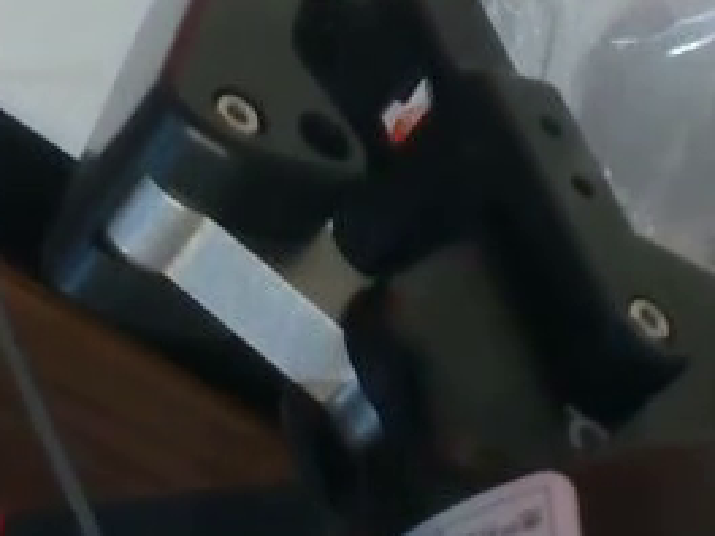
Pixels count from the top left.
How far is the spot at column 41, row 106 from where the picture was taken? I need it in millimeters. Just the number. 803
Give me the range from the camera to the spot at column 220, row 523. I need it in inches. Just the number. 53.5
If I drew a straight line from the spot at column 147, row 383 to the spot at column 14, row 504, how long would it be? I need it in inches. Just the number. 13.8
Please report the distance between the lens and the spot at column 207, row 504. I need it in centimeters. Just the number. 137.2
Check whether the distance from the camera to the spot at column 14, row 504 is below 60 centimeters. no
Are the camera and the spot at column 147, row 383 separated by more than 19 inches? yes
